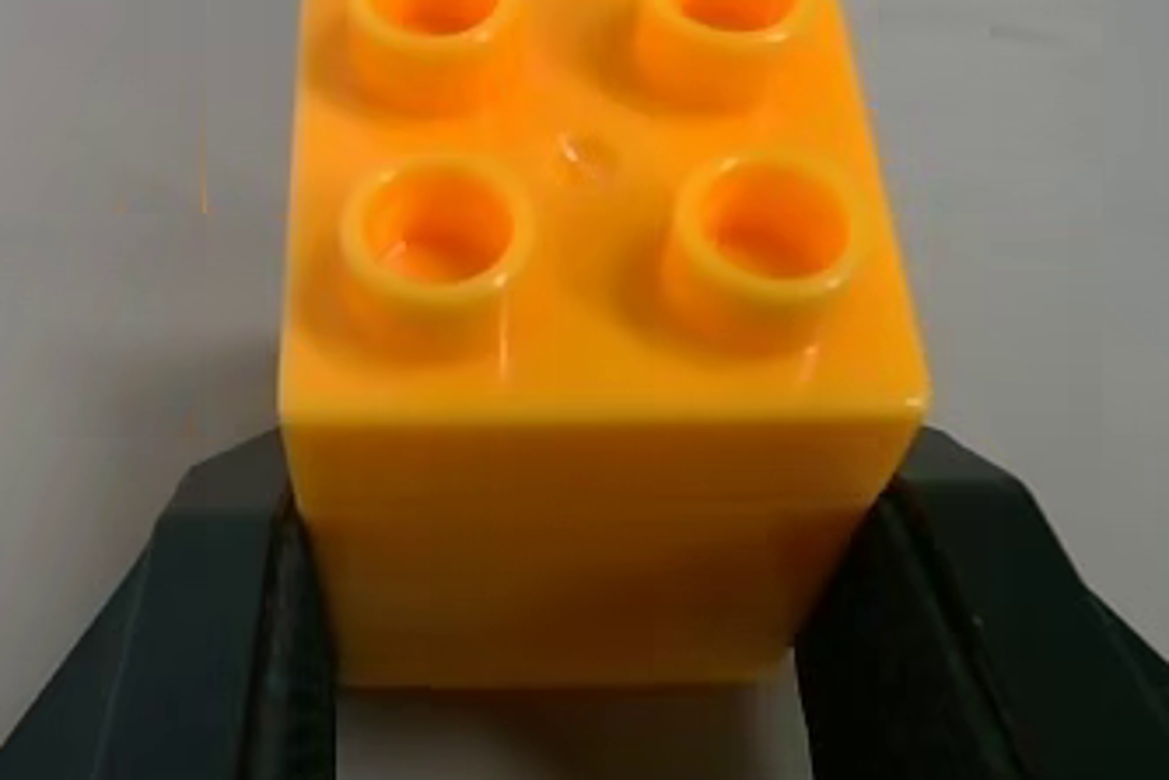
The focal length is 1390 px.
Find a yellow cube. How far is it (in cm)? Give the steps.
Pixel: (607, 372)
Opposite edges: (283, 312), (906, 304)
Size in the image = sqrt((906 - 283)**2 + (312 - 304)**2) = 623 px
True size ~ 3.3 cm
Distance from the camera = focal length * true size / size in the image = 1390 * 3.3 / 623 = 7.4 cm
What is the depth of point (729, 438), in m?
0.07
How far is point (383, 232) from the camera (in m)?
0.07
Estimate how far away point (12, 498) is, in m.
0.10
